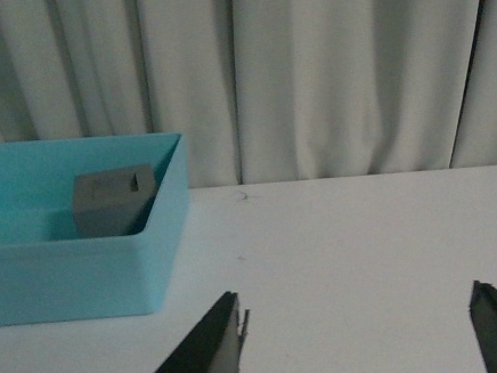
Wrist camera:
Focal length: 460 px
| fingertip-to-recessed cube distance | 44.7 cm |
